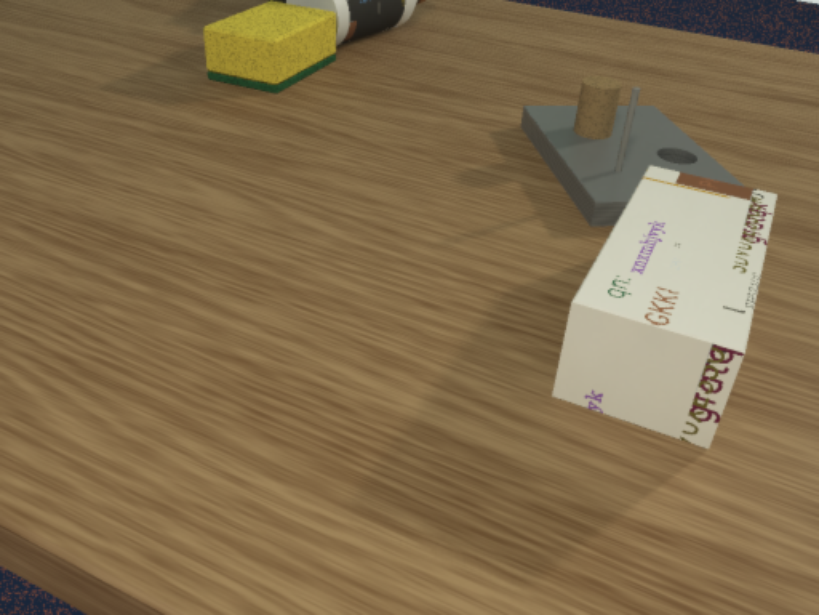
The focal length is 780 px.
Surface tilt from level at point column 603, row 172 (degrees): 0 deg
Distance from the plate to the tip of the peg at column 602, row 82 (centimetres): 3.3 cm
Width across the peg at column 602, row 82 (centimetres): 2.5 cm
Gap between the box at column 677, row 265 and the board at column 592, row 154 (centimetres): 2.2 cm
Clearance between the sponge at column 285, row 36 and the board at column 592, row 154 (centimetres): 17.7 cm
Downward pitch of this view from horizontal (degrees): 35 deg
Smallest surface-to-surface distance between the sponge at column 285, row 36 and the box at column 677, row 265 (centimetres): 29.6 cm
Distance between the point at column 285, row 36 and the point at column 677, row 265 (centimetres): 37.1 cm
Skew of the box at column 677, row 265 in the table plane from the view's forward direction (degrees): 24 deg
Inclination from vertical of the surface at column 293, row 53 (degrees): 0 deg
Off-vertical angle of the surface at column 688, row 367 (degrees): 0 deg
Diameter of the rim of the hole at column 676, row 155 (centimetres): 2.5 cm
